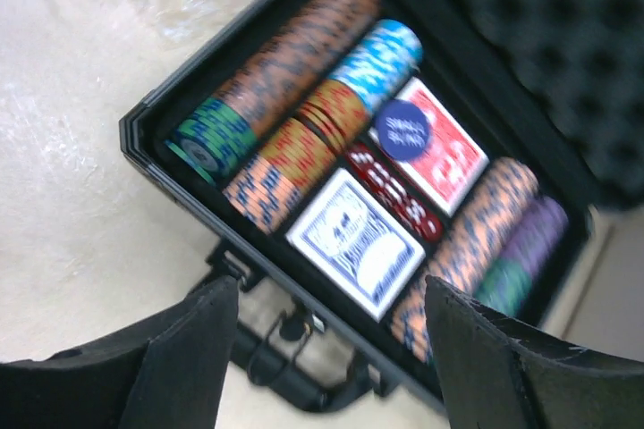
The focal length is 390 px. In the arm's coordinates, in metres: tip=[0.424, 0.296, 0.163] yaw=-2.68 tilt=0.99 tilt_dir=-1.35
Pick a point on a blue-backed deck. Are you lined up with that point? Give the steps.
Blue-backed deck: at (356, 242)
Where the gripper would land, going straight down: (280, 283)
Error right in the picture ≈ 0.059 m
Error up in the picture ≈ 0.027 m
Picture right, in the arm's axes = (cos(yaw), sin(yaw)) = (cos(-2.68), sin(-2.68)) = (-0.895, -0.445)
Picture up, in the arm's axes = (-sin(yaw), cos(yaw)) = (0.445, -0.895)
Move = error right × picture right + error up × picture up = 0.059 × (-0.895, -0.445) + 0.027 × (0.445, -0.895) = (-0.041, -0.050) m
Goal = tip + move = (0.424, 0.296) + (-0.041, -0.050) = (0.383, 0.246) m
Length of the move = √((-0.041)² + (-0.050)²) = 0.065 m
Lined up (within 0.02 m)? 0.065 ≥ 0.02, so no
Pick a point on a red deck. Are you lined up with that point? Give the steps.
Red deck: at (440, 160)
Where the gripper would land, going straight down: (280, 283)
Error right in the picture ≈ 0.130 m
Error up in the picture ≈ 0.094 m
Picture right, in the arm's axes = (cos(yaw), sin(yaw)) = (cos(-2.68), sin(-2.68)) = (-0.895, -0.445)
Picture up, in the arm's axes = (-sin(yaw), cos(yaw)) = (0.445, -0.895)
Move = error right × picture right + error up × picture up = 0.130 × (-0.895, -0.445) + 0.094 × (0.445, -0.895) = (-0.075, -0.142) m
Goal = tip + move = (0.424, 0.296) + (-0.075, -0.142) = (0.349, 0.154) m
Length of the move = √((-0.075)² + (-0.142)²) = 0.161 m
Lined up (within 0.02 m)? 0.161 ≥ 0.02, so no
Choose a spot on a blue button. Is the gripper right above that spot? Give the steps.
Blue button: at (402, 131)
Where the gripper would land, going straight down: (280, 283)
Error right in the picture ≈ 0.094 m
Error up in the picture ≈ 0.111 m
Picture right, in the arm's axes = (cos(yaw), sin(yaw)) = (cos(-2.68), sin(-2.68)) = (-0.895, -0.445)
Picture up, in the arm's axes = (-sin(yaw), cos(yaw)) = (0.445, -0.895)
Move = error right × picture right + error up × picture up = 0.094 × (-0.895, -0.445) + 0.111 × (0.445, -0.895) = (-0.035, -0.141) m
Goal = tip + move = (0.424, 0.296) + (-0.035, -0.141) = (0.389, 0.155) m
Length of the move = √((-0.035)² + (-0.141)²) = 0.145 m
Lined up (within 0.02 m)? 0.145 ≥ 0.02, so no
